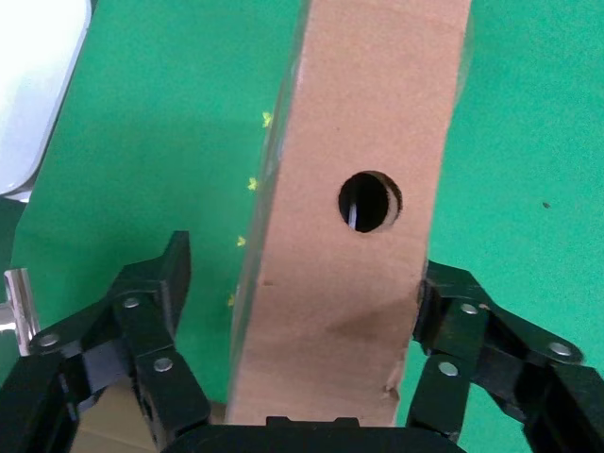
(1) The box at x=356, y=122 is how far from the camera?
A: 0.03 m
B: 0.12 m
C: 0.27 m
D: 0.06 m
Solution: B
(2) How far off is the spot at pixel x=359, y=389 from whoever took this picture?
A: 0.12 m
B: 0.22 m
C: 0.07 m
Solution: A
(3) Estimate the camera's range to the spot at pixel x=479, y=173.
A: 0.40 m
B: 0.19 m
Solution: A
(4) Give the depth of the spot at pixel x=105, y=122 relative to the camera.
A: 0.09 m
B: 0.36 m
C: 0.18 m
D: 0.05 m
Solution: B
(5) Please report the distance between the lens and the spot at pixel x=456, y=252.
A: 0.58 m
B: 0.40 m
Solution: B
